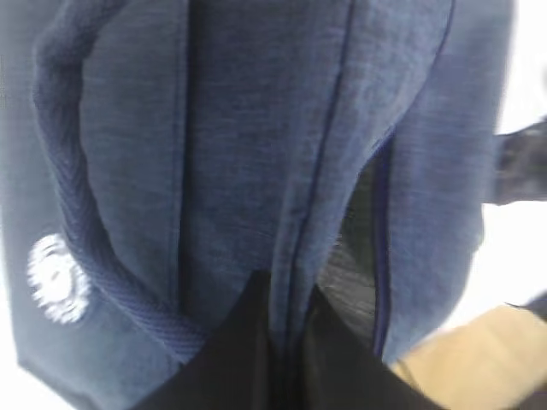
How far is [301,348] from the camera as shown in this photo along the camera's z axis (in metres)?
0.081

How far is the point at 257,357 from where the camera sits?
3.00 inches

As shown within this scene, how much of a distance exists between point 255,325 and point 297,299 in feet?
0.046

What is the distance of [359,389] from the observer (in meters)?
0.066

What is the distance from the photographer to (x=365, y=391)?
6.5 centimetres

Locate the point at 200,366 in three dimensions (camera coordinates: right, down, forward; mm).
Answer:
(-13, 30, 73)

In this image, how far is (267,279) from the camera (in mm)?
109

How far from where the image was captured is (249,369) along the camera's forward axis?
72mm

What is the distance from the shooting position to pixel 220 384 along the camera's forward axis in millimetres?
67

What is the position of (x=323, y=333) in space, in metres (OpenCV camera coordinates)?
(0.010, 0.028, 0.084)

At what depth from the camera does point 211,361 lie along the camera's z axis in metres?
0.074

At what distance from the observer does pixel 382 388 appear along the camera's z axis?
0.217 ft

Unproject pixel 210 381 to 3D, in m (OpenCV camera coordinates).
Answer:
(-0.010, 0.031, 0.068)
